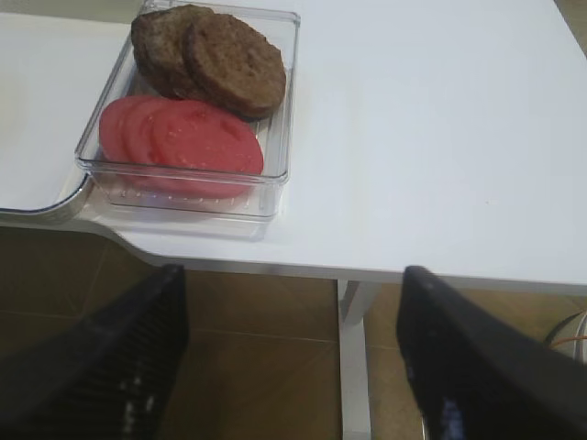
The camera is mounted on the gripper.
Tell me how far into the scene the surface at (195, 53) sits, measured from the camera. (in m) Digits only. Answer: 0.331
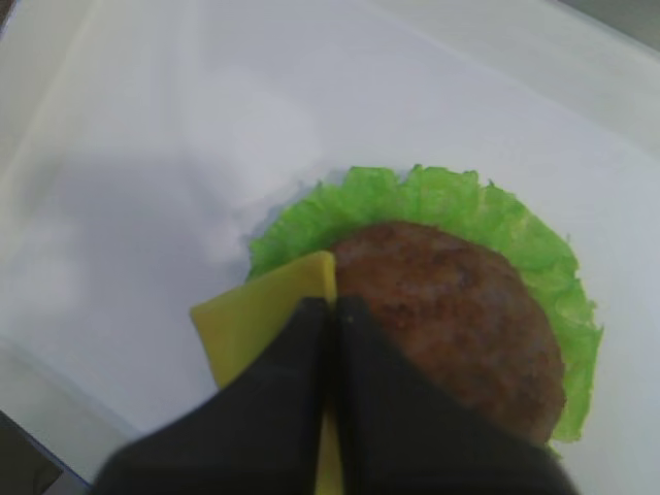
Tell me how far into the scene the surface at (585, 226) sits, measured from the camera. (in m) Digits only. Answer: 0.179
